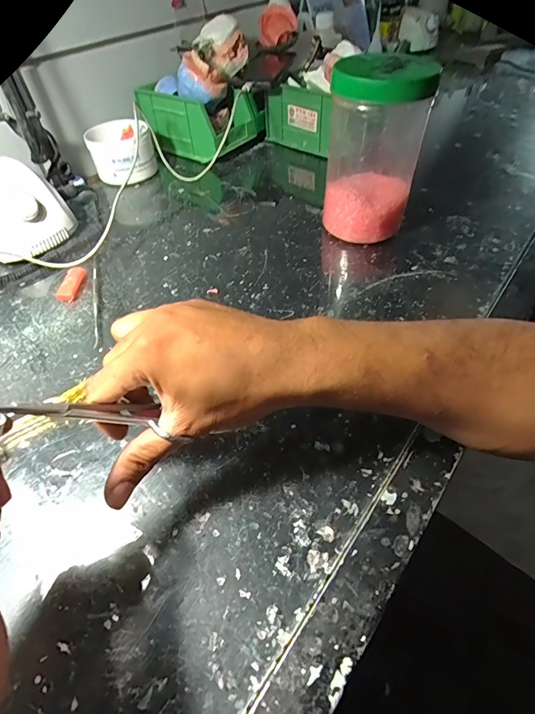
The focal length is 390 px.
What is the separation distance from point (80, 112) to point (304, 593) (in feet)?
2.273

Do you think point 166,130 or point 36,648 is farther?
point 166,130

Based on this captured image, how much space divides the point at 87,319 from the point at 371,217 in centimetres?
31.1

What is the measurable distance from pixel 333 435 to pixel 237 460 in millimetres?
73

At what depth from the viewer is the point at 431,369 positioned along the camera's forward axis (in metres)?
0.224

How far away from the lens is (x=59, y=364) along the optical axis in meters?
0.347

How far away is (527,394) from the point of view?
23.0 centimetres

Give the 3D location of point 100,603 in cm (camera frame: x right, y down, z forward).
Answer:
(-9.5, 14.0, 22.0)

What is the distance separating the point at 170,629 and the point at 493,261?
43.3 cm

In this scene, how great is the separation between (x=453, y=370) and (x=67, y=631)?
10.32 inches

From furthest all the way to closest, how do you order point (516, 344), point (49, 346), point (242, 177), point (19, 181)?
point (242, 177) > point (19, 181) > point (49, 346) > point (516, 344)

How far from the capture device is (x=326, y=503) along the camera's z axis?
252mm

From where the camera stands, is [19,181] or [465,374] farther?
[19,181]

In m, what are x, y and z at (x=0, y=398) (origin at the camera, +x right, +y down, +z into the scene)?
(-0.223, 0.035, 0.323)

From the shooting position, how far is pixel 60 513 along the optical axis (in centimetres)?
26.1

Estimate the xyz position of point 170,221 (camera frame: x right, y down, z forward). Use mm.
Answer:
(-126, -175, 501)

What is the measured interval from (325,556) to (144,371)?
6.04 inches

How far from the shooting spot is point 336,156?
1.301ft

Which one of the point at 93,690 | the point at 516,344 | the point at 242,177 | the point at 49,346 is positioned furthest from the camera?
the point at 242,177

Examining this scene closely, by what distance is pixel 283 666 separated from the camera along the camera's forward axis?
200 millimetres

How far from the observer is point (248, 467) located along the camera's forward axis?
271mm

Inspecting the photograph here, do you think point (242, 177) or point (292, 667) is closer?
point (292, 667)

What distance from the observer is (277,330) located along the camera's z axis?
0.226 m
